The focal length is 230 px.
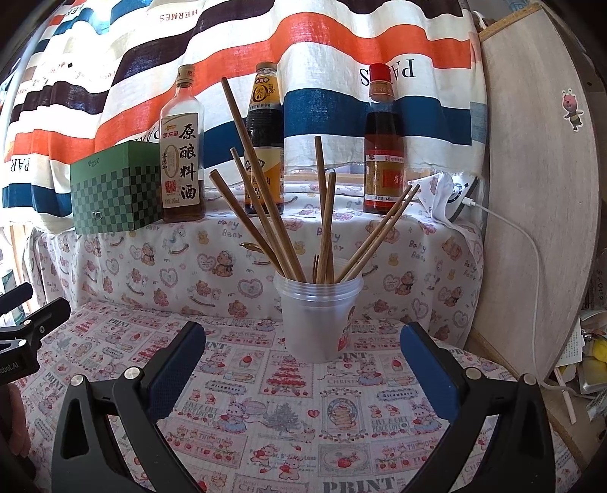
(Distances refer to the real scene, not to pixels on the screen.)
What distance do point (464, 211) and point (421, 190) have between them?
3.40 inches

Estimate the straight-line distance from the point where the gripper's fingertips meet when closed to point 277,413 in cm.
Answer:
11.9

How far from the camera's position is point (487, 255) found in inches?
10.73

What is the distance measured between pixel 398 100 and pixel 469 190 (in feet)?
0.59

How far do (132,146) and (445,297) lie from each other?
0.53 m

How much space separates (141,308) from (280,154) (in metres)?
0.34

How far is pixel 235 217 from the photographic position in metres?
0.31

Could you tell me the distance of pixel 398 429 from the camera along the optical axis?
0.487ft

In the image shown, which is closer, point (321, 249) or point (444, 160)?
point (321, 249)

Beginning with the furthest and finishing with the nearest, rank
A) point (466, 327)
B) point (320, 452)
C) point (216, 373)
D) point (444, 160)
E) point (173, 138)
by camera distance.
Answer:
point (466, 327)
point (444, 160)
point (173, 138)
point (216, 373)
point (320, 452)

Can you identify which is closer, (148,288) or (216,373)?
(216,373)

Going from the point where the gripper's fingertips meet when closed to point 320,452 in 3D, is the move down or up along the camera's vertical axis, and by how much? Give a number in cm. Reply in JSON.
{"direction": "down", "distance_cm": 11.9}

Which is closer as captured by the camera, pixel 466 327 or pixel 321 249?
pixel 321 249

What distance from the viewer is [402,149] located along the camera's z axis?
30.1 centimetres

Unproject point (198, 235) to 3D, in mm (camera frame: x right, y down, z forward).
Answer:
(-144, -28, 294)

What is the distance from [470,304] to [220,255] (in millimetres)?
397

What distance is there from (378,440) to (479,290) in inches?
10.30

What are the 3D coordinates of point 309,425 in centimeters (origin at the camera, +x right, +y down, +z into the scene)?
(0.5, 14.7, 16.3)

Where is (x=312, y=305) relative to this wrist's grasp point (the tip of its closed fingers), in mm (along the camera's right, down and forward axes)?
(7, 10, 87)

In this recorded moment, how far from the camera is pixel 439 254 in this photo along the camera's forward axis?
0.29 meters

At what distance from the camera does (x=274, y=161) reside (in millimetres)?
302

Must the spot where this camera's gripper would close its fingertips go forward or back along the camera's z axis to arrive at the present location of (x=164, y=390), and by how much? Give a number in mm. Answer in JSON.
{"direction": "back", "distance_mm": 67}

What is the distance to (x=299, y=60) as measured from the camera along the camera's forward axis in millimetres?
223

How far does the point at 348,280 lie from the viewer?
8.94 inches

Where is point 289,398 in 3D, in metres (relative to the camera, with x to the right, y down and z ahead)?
(-0.014, 0.137, 0.195)

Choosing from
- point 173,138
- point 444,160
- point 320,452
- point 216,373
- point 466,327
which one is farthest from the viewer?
point 466,327

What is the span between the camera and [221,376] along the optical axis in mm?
216
